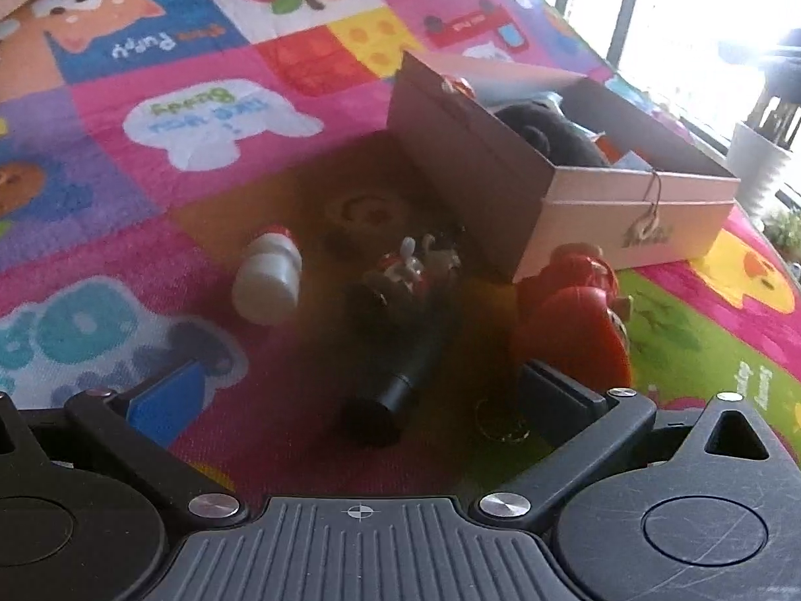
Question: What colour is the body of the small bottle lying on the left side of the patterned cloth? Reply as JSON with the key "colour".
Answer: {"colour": "white"}

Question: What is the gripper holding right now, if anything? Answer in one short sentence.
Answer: The gripper isn't holding anything.

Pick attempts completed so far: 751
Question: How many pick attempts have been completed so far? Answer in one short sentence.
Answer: So far, 751 pick attempts have been completed.

Question: Who's closer to the camera, the red toy located at (575,316) or the thing located at (547,131)?
Answer: red toy

Question: Can the hand, opened 6 centimeters, get around the white bottle located at (267,280)?
Answer: Yes

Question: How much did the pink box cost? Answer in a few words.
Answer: Can't tell from the photo.

Question: Estimate the physical length of the white bottle located at (267,280) from the picture. [cm] Just the number.
Answer: 4.1

